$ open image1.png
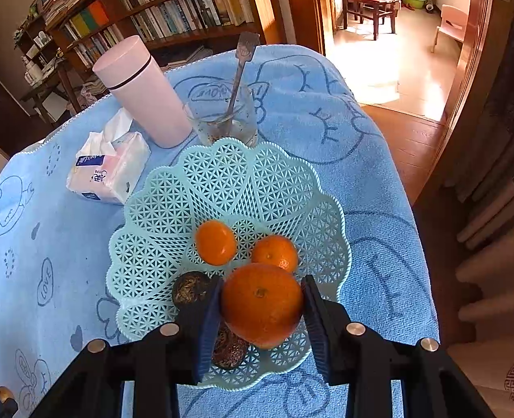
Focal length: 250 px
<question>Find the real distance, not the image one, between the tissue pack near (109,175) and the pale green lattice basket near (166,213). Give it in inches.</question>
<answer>Approximately 4 inches</answer>
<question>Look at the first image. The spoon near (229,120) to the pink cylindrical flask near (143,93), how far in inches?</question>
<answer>Approximately 4 inches</answer>
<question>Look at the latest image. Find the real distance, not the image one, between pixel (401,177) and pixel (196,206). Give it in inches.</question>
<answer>Approximately 41 inches</answer>
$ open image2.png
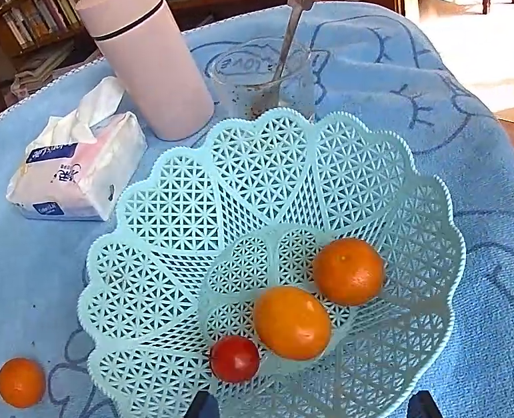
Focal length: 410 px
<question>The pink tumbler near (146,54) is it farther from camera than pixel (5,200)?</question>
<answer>Nope</answer>
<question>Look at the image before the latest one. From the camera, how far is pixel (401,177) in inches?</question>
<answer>Approximately 39 inches</answer>
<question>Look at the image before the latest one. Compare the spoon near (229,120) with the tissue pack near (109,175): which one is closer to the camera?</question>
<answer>The spoon</answer>
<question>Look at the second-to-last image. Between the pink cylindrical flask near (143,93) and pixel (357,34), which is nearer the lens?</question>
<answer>The pink cylindrical flask near (143,93)</answer>
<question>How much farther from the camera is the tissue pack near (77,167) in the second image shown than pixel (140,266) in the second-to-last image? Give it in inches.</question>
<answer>4 inches</answer>
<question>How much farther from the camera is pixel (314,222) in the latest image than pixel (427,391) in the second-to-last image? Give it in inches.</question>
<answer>9 inches</answer>
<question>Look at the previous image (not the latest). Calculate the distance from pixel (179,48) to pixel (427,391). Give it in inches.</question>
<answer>Approximately 66 inches</answer>
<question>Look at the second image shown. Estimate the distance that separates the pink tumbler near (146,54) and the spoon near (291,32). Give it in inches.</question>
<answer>Approximately 4 inches</answer>
